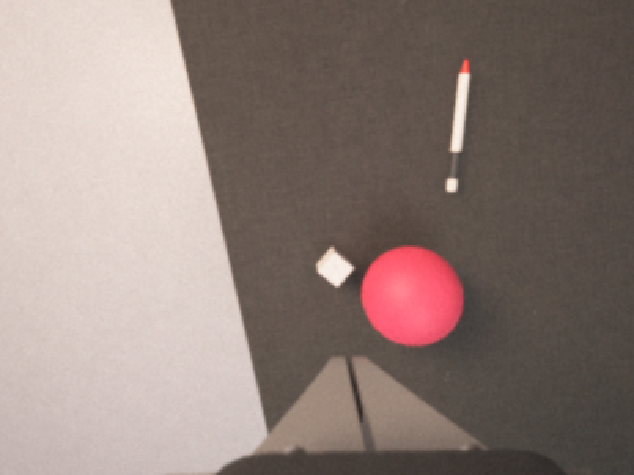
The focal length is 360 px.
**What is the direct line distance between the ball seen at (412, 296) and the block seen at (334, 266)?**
6.6 centimeters

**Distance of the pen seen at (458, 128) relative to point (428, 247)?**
9.5 centimeters

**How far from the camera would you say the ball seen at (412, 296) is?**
23.0 centimeters

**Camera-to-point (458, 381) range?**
32.1 centimeters

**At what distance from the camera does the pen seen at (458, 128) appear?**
26.8 centimeters

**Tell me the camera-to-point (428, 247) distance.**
29.4 centimeters

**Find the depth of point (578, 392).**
33.1 centimeters

